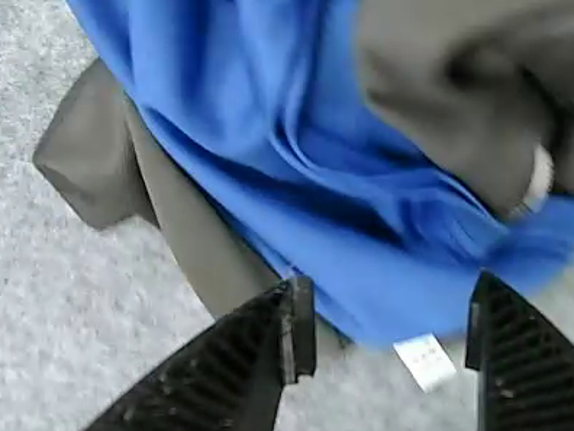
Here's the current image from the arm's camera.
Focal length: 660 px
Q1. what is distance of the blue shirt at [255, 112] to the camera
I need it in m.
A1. About 0.197 meters.

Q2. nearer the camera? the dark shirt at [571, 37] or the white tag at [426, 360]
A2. The dark shirt, by the look of it.

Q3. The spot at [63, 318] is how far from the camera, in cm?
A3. Roughly 25.8 centimeters from the viewpoint.

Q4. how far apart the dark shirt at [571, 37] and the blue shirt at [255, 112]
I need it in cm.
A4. Approximately 9.0 centimeters.

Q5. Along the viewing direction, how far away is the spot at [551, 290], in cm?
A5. About 22.6 centimeters.

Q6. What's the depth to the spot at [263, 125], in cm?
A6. Somewhere near 19.6 centimeters.

